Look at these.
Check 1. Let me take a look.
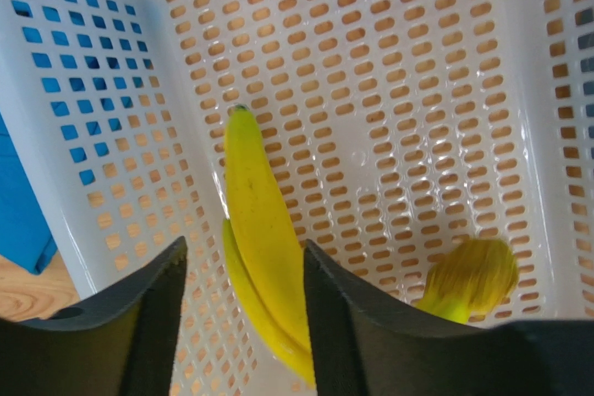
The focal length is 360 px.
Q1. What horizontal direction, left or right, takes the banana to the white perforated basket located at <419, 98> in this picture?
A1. right

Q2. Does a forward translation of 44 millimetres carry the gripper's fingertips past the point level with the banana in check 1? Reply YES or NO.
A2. YES

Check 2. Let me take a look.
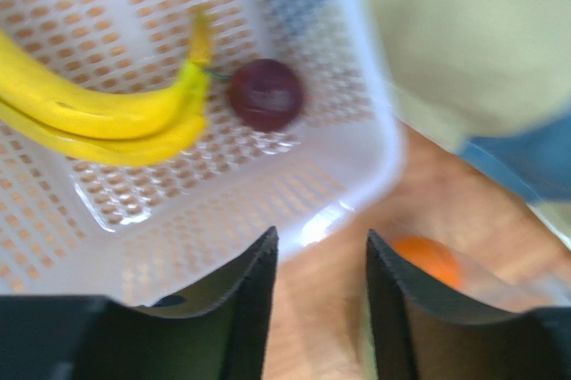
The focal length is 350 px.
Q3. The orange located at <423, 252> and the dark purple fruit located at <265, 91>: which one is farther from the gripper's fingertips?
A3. orange

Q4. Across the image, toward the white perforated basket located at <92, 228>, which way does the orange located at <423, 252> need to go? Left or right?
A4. left

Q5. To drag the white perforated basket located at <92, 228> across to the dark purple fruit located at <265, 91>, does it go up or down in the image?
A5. up

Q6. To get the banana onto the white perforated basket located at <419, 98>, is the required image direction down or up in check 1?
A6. up

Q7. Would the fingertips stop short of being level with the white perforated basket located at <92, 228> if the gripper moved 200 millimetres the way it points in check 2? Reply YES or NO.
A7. NO

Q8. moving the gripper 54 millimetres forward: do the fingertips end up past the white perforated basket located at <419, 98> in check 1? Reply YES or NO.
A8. NO

